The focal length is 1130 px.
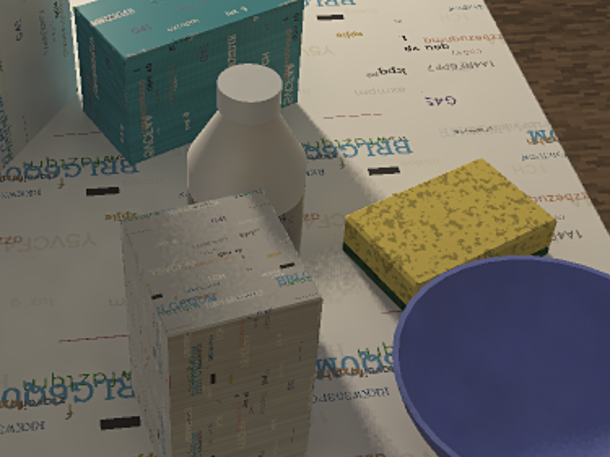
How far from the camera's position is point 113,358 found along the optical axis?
58.9 cm

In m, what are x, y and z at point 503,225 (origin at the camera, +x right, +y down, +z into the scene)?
(0.112, -0.002, 0.643)

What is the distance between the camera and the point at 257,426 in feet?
1.678

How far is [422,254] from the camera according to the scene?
24.48 inches

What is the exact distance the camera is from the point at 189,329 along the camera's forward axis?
0.450m

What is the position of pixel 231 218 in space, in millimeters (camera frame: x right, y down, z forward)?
(-32, -4, 499)

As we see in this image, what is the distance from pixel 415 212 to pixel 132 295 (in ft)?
0.663

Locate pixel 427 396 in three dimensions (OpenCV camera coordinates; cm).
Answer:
(6.1, 8.3, 56.3)

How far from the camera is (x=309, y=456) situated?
0.552 metres

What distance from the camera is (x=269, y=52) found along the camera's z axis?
0.716 meters

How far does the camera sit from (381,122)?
750 millimetres

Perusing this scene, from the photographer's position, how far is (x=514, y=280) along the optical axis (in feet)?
1.959

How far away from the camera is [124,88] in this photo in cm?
66.4
